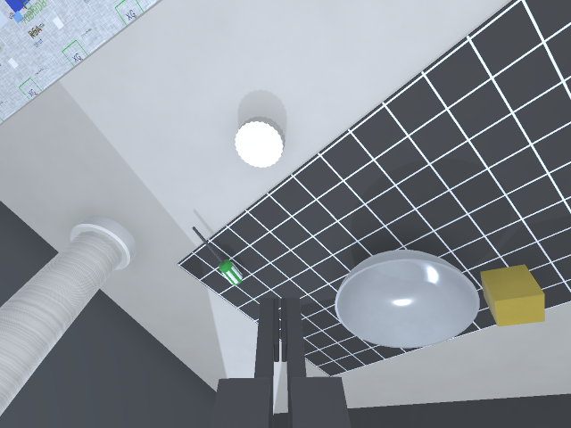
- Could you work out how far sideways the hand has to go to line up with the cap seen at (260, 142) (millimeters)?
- 20 millimeters left
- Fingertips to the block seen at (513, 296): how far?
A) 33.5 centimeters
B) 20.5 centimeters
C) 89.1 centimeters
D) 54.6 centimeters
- A
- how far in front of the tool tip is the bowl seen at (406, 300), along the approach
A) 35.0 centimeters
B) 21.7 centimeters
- B
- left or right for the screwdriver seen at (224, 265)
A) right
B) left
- B
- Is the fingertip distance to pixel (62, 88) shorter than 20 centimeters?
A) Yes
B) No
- B
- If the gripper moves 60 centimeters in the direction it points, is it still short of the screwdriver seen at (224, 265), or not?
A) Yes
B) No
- B
